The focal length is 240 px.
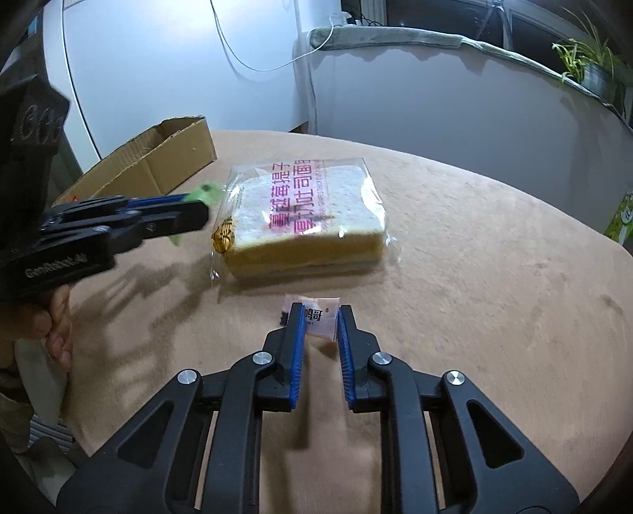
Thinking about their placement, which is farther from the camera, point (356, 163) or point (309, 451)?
point (356, 163)

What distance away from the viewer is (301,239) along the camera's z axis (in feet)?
0.471

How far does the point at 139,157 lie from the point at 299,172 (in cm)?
34.7

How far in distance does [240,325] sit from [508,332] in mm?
169

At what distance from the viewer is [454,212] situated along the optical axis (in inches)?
7.43

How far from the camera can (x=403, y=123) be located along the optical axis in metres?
0.584

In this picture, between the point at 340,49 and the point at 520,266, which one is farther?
the point at 340,49

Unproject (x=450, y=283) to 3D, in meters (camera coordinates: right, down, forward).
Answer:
(0.088, 0.022, 0.144)

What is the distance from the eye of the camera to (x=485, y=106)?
42.2cm

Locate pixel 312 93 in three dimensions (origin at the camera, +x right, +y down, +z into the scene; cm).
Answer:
(-1.7, -49.2, 65.0)

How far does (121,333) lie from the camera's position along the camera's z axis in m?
0.132

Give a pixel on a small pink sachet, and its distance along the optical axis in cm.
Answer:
[317,316], 12.0 cm

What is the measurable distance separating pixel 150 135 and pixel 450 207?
46.1 centimetres

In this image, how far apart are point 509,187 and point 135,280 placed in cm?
39.4

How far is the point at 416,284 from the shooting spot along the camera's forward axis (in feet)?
0.482

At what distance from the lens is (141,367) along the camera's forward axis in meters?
0.115

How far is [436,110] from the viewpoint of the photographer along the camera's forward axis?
508mm

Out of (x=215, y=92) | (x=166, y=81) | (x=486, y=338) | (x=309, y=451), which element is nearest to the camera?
(x=309, y=451)
